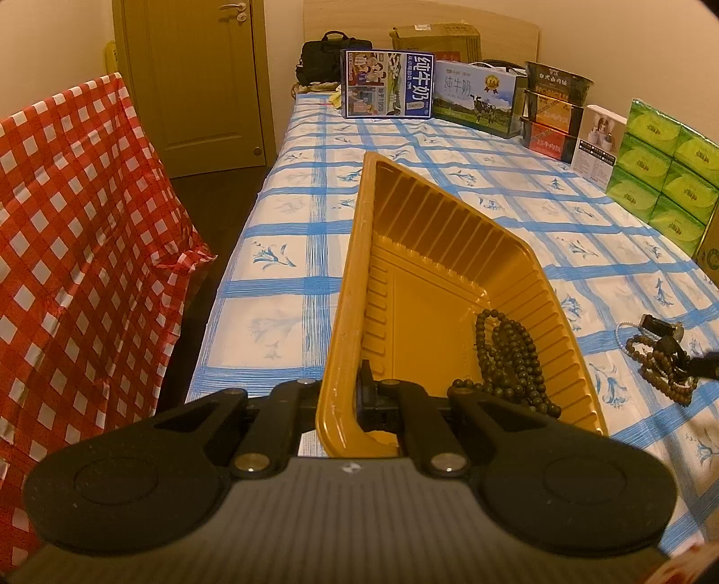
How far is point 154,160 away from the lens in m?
0.64

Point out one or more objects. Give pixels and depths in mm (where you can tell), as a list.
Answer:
- red-checked cloth [81, 252]: 408 mm
- yellow plastic tray [405, 252]: 324 mm
- white box [597, 143]: 585 mm
- door [197, 81]: 1503 mm
- dark bead necklace [508, 360]

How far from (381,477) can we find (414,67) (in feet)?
3.52

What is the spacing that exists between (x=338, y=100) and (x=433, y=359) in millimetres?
1155

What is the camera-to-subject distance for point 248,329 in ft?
0.99

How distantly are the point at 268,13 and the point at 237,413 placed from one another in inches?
77.12

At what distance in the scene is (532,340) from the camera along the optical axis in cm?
26.3

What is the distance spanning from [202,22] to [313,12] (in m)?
0.62

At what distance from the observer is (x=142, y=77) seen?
4.634ft

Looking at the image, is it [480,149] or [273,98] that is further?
[273,98]

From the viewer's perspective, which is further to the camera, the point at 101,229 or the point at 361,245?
the point at 101,229

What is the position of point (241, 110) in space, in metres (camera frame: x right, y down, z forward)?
(-0.617, -0.986, 1.656)

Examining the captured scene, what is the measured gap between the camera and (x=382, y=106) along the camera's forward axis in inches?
36.10

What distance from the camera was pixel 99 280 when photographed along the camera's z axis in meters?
0.45

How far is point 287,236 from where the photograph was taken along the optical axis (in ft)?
1.39

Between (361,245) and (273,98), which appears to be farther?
(273,98)

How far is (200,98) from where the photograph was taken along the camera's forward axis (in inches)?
61.96

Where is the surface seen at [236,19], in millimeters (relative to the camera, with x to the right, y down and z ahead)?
(-610, -1419, 1297)
